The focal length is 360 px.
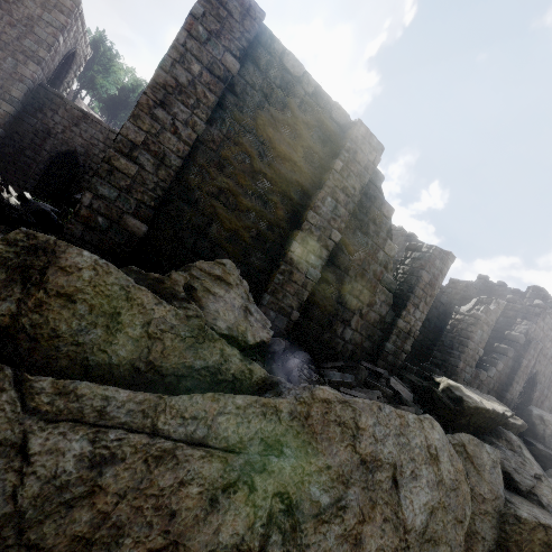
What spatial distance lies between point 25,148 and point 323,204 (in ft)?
62.4

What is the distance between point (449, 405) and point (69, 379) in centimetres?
975

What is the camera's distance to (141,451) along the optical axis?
4.86 metres

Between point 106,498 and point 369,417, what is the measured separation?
14.9ft

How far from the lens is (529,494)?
9484 mm

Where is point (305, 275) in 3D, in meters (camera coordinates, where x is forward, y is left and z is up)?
(10.36, -0.89, -0.01)

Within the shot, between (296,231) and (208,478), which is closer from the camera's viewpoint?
(208,478)

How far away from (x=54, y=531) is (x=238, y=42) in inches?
378

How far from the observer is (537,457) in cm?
1444

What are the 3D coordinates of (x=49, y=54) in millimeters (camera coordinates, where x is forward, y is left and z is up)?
(20453, 11675, 11453)

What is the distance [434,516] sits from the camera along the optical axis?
21.3 feet

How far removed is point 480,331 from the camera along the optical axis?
15.2 m

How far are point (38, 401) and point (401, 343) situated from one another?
11235mm

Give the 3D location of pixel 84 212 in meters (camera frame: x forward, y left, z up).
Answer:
(7.74, 3.88, 1.26)

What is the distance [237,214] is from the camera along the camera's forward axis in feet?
31.1

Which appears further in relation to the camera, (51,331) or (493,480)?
(493,480)

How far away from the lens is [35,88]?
20924 mm

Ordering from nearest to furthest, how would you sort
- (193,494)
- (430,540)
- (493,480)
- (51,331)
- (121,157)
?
(193,494) → (51,331) → (430,540) → (121,157) → (493,480)

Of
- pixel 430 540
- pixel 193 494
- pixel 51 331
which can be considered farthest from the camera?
pixel 430 540

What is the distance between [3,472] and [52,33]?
23.2 m

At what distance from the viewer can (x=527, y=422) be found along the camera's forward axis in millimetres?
16560

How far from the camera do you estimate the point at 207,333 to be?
678 cm

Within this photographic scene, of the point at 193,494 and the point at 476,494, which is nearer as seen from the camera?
the point at 193,494
